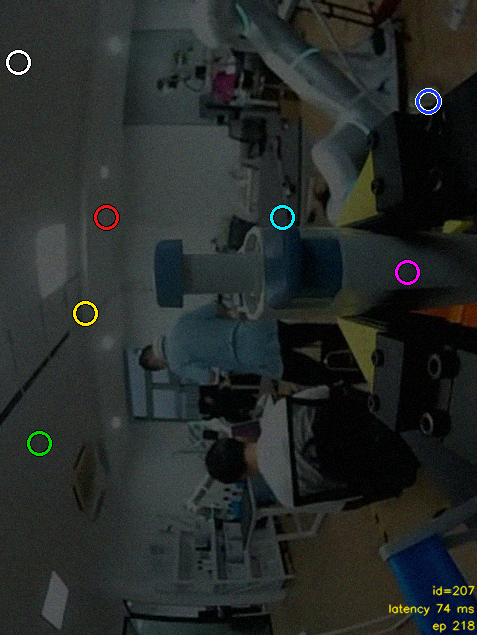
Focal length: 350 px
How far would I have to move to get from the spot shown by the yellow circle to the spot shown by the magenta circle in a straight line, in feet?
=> 13.5
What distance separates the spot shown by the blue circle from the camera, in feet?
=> 4.6
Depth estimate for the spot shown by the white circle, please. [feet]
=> 5.3
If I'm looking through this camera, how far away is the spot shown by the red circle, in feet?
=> 14.1
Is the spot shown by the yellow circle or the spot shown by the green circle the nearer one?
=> spot shown by the green circle
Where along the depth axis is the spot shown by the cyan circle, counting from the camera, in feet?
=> 6.6
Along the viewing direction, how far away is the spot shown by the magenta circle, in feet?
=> 0.3
